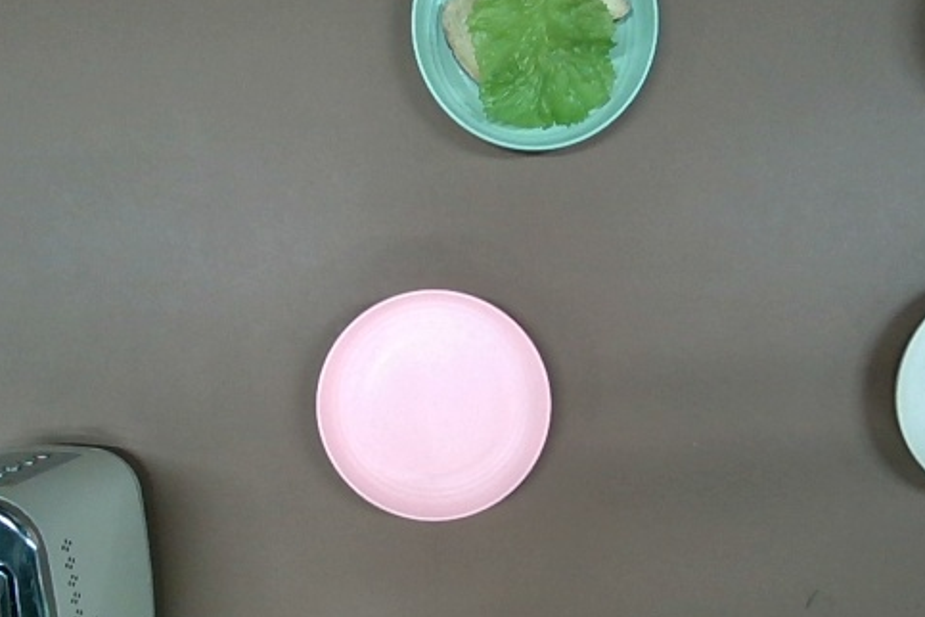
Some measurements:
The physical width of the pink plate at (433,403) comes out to 201 millimetres.
